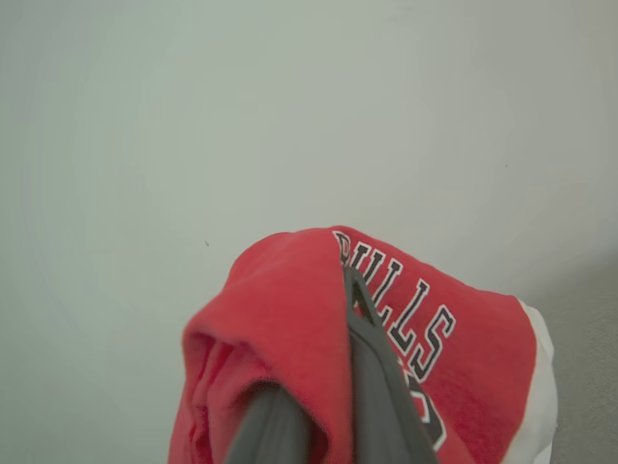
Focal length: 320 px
direct distance pixel (x=519, y=23)–pixel (x=522, y=97) (centimetres) ... 12.1
pixel (x=522, y=97) camera depth (centimetres) ... 52.8
measured distance pixel (x=179, y=66) to pixel (x=184, y=167) (centimetres) ... 14.2
pixel (x=20, y=144) depth from viewpoint (centimetres) ... 47.3
